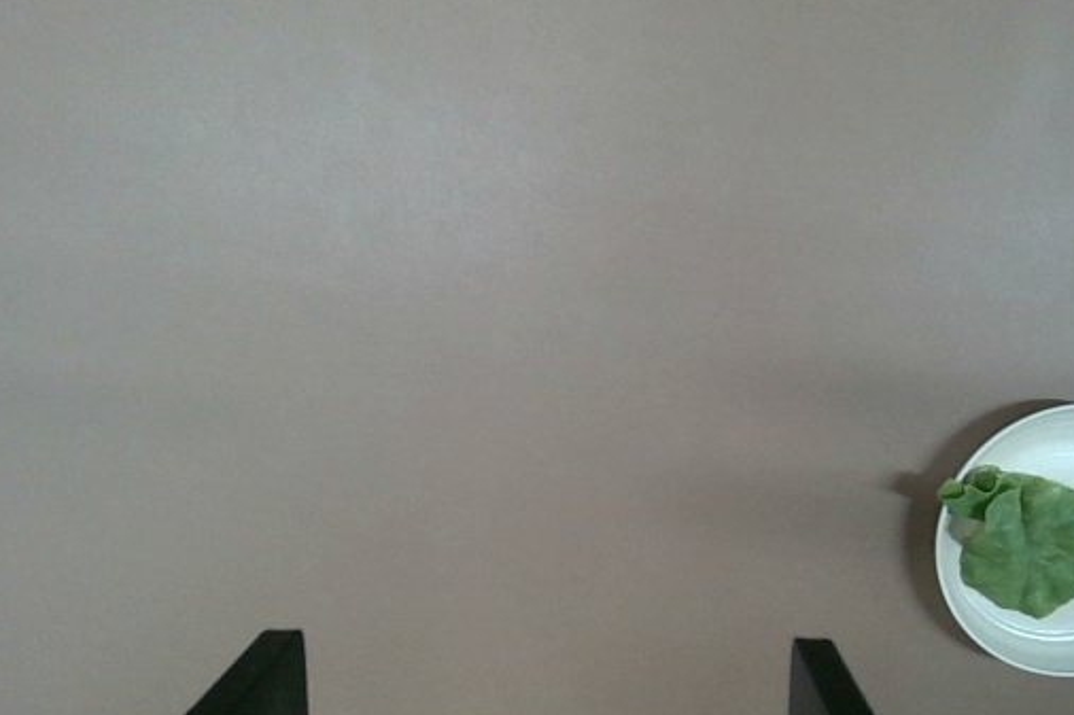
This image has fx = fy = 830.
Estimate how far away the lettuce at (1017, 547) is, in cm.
60.2
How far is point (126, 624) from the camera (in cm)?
63.1
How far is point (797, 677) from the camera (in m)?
0.145
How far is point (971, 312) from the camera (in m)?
0.576
